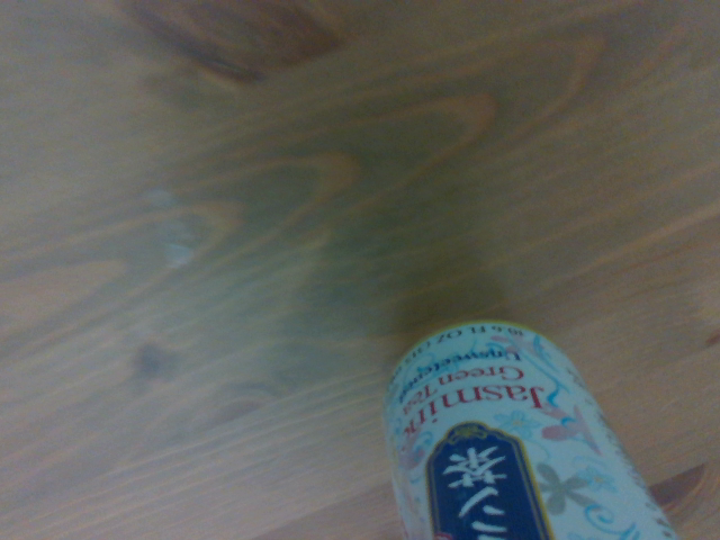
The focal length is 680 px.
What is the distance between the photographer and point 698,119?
219mm

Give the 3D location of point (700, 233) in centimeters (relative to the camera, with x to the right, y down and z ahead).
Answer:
(11.4, -1.0, 23.2)

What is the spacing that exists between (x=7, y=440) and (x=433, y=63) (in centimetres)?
17.5

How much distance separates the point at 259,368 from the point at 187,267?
0.041 meters

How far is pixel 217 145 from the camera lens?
198mm

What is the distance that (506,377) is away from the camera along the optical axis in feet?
0.607

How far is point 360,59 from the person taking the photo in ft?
0.647

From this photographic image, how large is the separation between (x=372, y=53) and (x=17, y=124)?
3.94 inches

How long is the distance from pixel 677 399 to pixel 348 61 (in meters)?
0.169

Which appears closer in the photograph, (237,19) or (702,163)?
(237,19)

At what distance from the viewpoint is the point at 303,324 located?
22.0 centimetres

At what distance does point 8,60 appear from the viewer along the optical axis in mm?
182

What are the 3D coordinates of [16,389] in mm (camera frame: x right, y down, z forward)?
(-106, 39, 212)

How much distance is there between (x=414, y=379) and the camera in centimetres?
19.8

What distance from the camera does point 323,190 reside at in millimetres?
207

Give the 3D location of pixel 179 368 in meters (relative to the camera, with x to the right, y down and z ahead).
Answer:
(-0.058, 0.033, 0.218)

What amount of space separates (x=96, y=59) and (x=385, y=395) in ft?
0.413

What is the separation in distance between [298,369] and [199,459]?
0.148 ft

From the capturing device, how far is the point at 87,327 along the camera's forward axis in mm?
209
